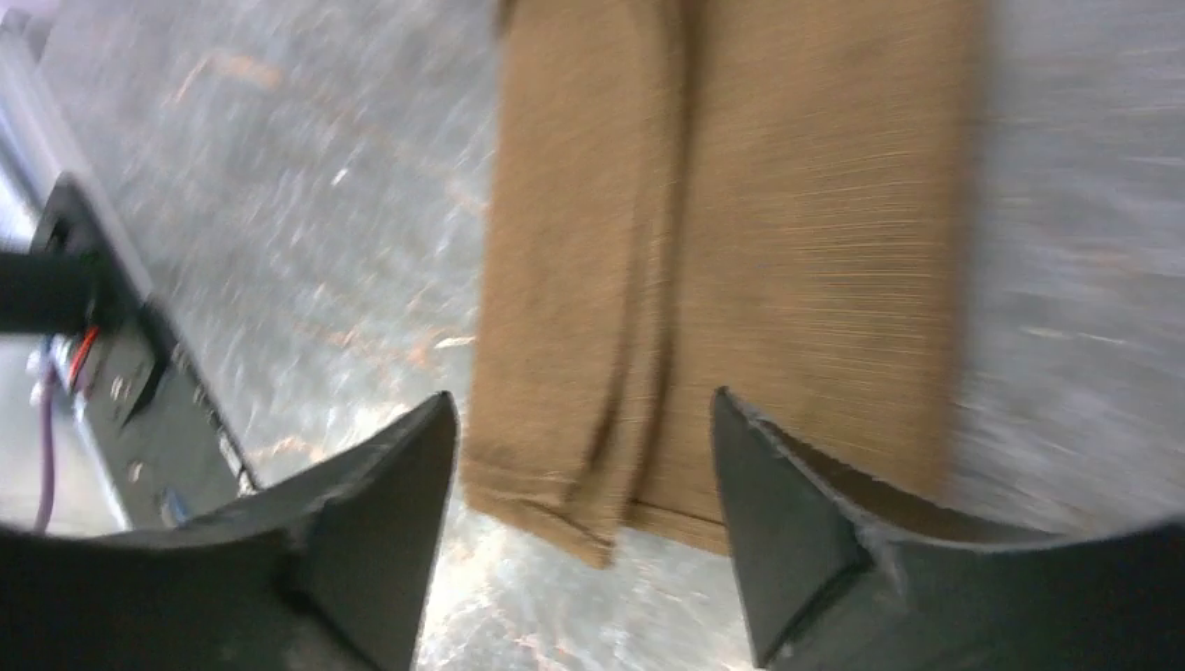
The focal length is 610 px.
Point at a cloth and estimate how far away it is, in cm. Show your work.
Position in the image: (734, 136)
Opposite edges: (485, 262), (958, 295)
Size in pixels = √((958 - 485)² + (295 - 262)²) = 474 px
Real size ≈ 15.9 cm
Depth = focal length · real size / size in pixels = 610 · 15.9 / 474 = 20.5 cm
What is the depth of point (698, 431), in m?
0.199
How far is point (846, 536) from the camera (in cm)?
7.2
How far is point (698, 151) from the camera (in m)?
0.199
